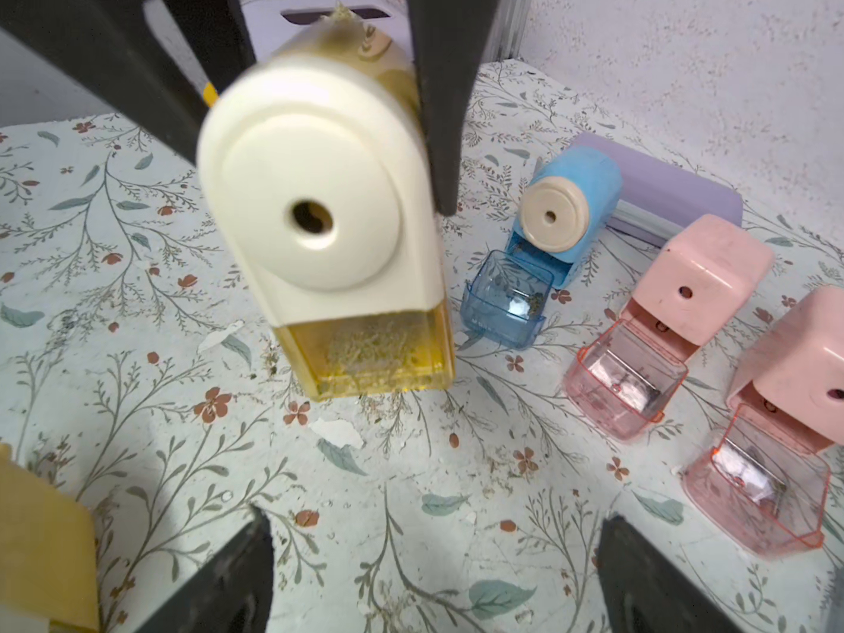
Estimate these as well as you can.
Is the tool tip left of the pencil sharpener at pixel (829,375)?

yep

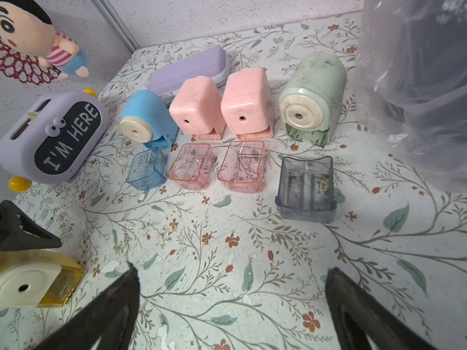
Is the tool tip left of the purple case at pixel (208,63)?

nope

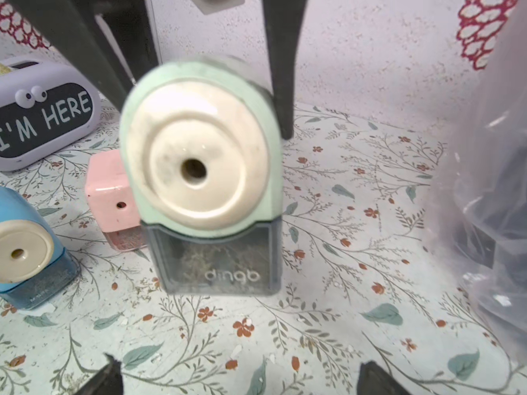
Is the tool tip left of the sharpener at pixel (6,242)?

nope

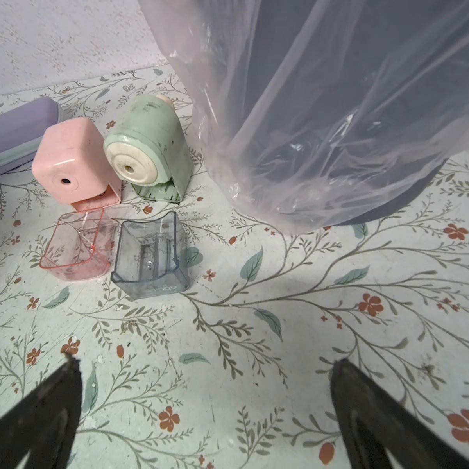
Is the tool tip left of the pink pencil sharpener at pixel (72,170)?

nope

